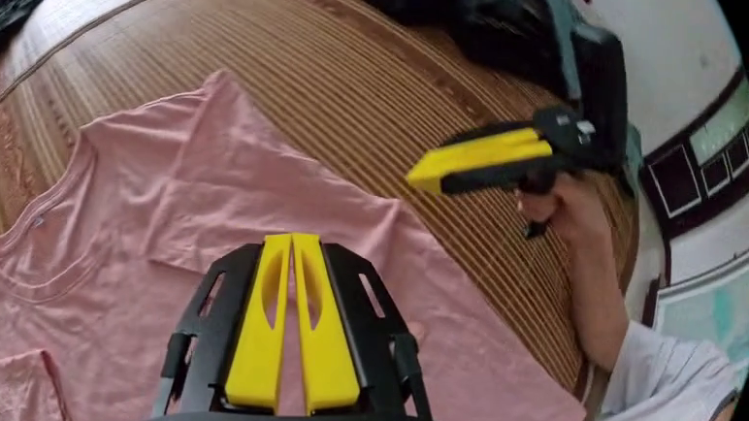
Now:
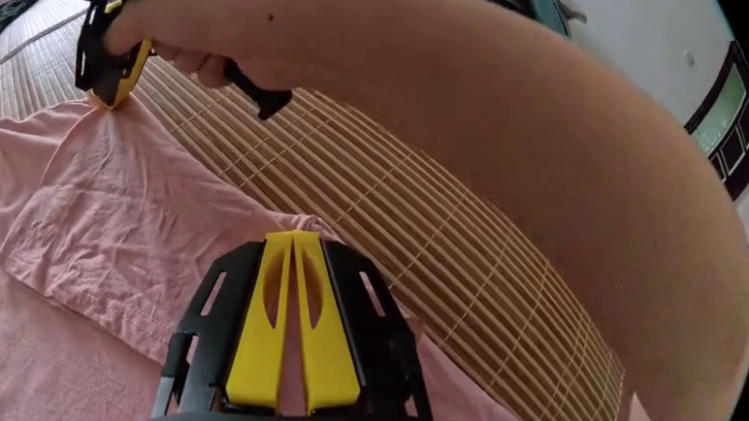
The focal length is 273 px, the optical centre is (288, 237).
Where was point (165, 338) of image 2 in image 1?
hidden
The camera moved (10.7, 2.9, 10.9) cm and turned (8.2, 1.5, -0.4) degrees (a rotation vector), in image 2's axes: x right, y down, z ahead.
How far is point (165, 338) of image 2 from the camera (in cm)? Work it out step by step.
In image 1: hidden, so can't triangulate
Depth by eye ~ 16.6 cm
